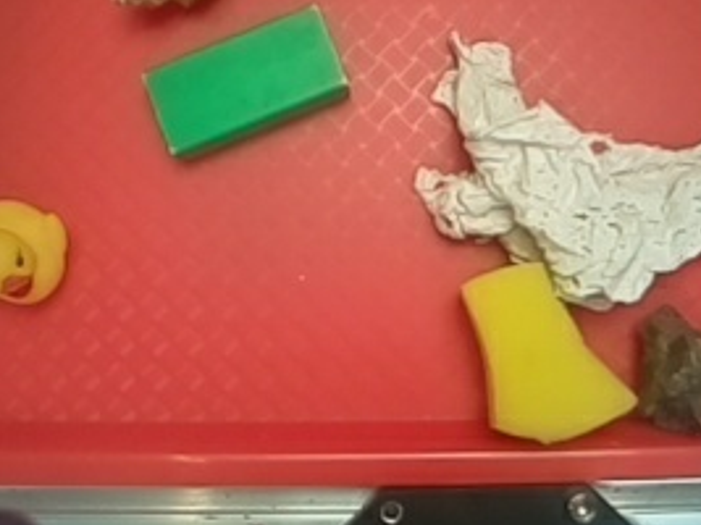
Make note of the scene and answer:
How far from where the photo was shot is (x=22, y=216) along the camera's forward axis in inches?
11.14

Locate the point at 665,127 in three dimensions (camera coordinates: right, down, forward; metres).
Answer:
(0.105, -0.045, 0.284)

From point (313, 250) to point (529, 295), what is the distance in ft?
0.23

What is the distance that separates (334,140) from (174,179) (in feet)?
0.18

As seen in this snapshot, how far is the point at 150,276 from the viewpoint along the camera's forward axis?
0.29m

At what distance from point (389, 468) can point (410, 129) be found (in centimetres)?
11.0

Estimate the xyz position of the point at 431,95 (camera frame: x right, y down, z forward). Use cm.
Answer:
(2.7, -5.6, 28.8)

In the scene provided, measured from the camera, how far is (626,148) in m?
0.27

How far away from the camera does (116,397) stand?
287mm

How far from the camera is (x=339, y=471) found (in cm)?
27.1

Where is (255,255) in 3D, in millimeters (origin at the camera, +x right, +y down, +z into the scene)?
(-31, -2, 287)

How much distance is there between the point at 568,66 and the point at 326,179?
0.09 meters

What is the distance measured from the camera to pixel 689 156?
10.85 inches

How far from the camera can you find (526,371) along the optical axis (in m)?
0.26

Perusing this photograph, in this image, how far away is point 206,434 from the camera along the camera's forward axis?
281 mm

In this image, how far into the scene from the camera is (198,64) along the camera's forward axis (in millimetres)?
280

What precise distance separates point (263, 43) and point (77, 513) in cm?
16.4

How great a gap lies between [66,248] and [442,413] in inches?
5.29
